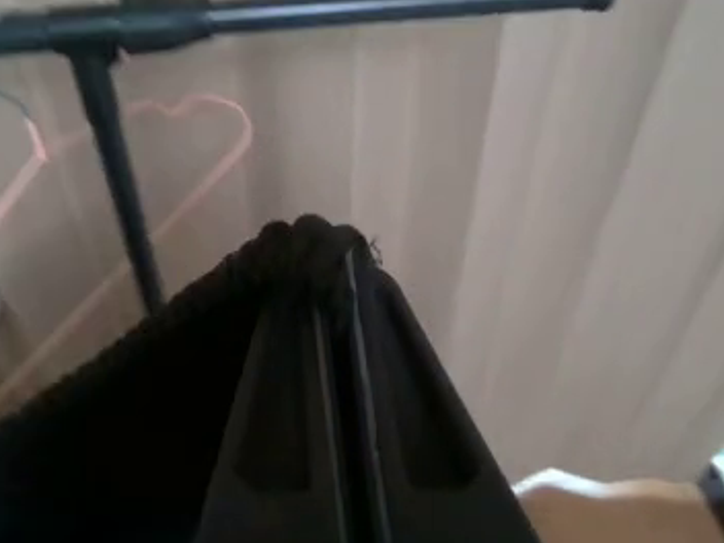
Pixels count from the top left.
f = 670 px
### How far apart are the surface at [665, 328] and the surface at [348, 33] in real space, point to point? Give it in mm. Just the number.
714

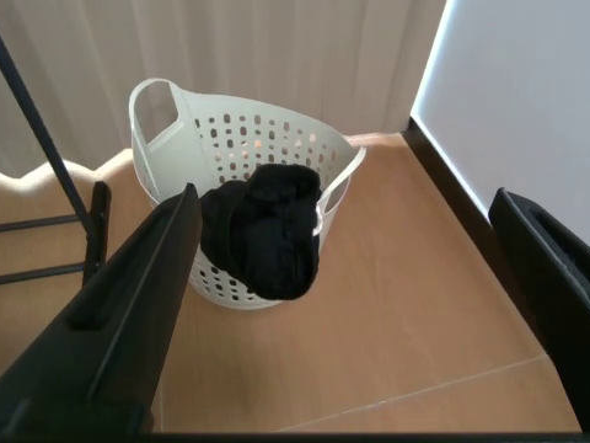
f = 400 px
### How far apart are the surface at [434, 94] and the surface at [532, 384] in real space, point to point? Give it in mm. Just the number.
832

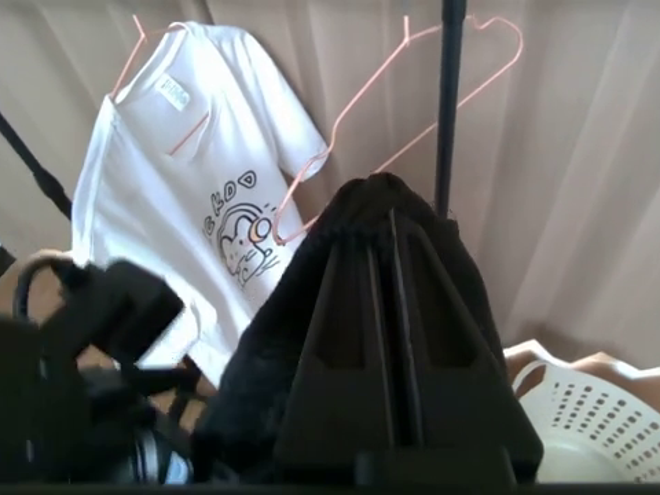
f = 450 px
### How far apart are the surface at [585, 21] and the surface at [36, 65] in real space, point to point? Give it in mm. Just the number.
1072

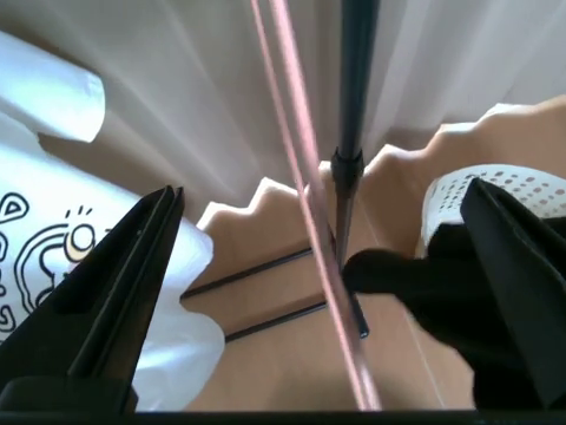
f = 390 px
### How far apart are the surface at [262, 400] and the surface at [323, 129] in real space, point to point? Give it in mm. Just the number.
752

